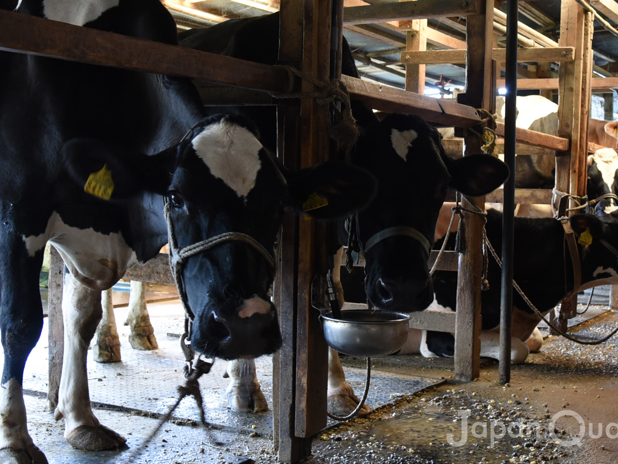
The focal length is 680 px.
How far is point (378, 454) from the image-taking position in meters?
2.93

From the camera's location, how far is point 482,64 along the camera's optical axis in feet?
14.0

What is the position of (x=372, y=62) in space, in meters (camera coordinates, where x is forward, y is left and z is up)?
(9.32, -0.86, 2.32)

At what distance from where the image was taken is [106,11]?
311 centimetres

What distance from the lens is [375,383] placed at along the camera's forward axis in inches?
166

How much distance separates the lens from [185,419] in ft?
11.1

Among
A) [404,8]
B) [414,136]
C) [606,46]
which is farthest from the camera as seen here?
[606,46]

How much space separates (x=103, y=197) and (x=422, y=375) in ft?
9.10

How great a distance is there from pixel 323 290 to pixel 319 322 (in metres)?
0.16

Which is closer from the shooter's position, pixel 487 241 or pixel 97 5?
pixel 97 5

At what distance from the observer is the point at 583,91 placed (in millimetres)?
6174

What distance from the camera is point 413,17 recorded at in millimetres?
4485

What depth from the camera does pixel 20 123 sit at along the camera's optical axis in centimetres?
288

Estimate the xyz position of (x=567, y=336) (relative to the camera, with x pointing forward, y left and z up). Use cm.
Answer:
(440, -167, -67)

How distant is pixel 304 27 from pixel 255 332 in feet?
4.29

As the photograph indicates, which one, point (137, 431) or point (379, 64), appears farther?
point (379, 64)

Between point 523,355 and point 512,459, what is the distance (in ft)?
6.79

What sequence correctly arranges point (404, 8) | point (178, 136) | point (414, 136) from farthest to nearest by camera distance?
point (404, 8), point (414, 136), point (178, 136)

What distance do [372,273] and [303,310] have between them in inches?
17.7

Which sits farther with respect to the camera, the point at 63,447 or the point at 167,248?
the point at 167,248

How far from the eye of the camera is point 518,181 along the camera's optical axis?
7691 mm

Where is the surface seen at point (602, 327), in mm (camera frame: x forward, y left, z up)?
(6622, -2859, -925)

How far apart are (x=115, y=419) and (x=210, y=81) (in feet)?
5.98
